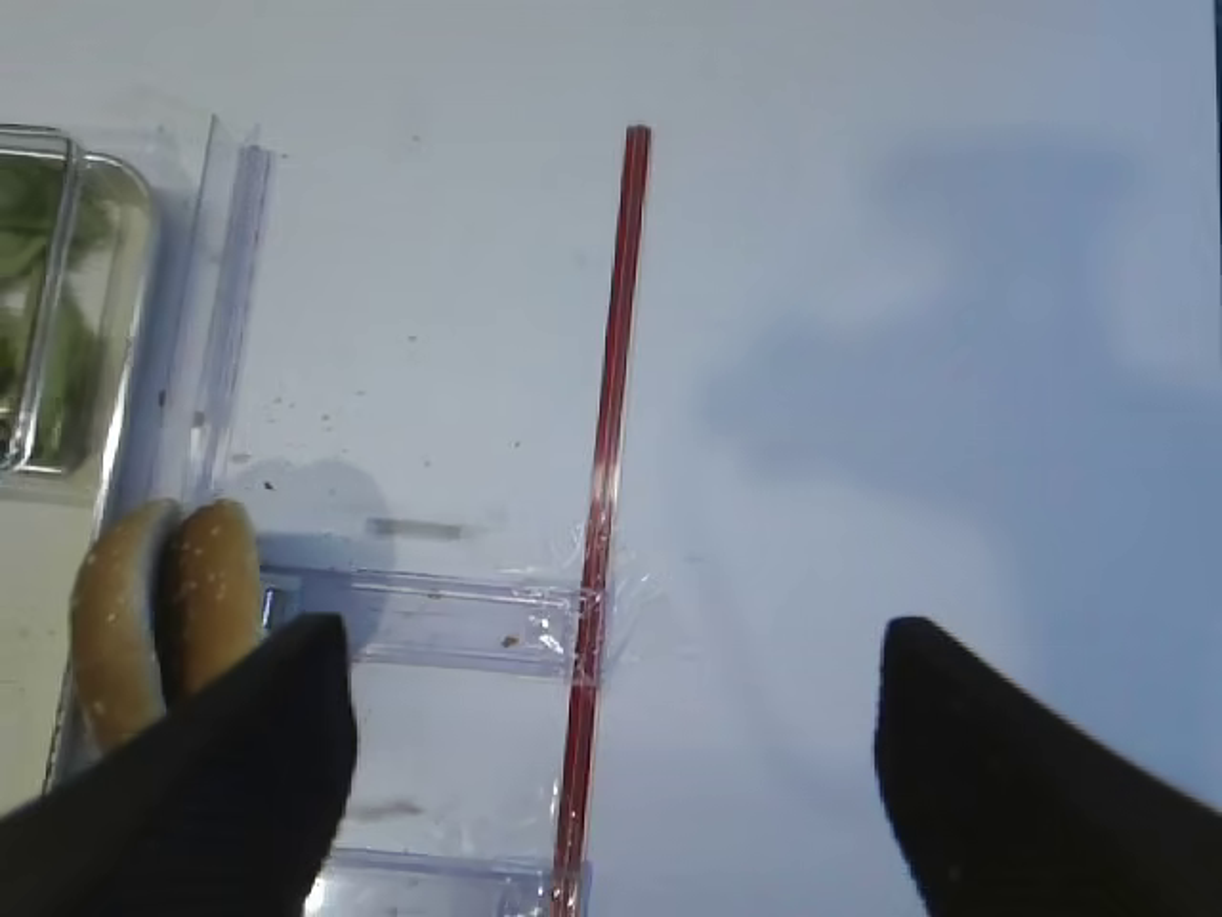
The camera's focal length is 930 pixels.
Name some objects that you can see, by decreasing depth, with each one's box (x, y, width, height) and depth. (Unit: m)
- clear plastic container: [0, 118, 271, 667], 0.408 m
- clear plastic container: [0, 126, 160, 376], 0.393 m
- clear plastic container: [263, 567, 329, 350], 0.380 m
- hot dog bun: [158, 501, 104, 198], 0.301 m
- hot dog bun: [71, 501, 110, 252], 0.285 m

